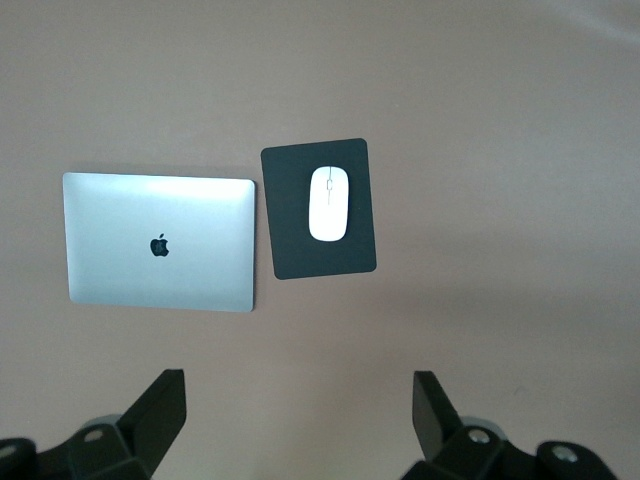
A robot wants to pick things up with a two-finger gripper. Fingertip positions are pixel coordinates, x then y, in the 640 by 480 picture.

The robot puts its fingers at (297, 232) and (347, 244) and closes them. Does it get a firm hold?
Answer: No

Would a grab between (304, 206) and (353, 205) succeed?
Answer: Yes

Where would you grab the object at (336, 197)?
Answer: [[303, 203], [353, 204]]

